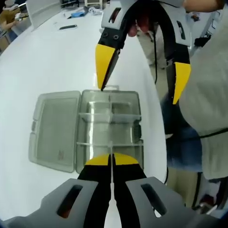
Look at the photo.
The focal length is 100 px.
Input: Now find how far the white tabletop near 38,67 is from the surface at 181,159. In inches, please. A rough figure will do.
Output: The distance is about 24 inches.
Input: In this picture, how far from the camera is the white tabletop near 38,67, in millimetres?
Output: 268 millimetres or so.
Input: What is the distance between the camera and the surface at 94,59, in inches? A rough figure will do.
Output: 12 inches from the camera.
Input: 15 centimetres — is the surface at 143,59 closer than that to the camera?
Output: nope
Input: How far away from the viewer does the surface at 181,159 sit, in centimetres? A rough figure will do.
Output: I'd estimate 27 centimetres.
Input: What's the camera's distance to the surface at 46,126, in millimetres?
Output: Approximately 197 millimetres.
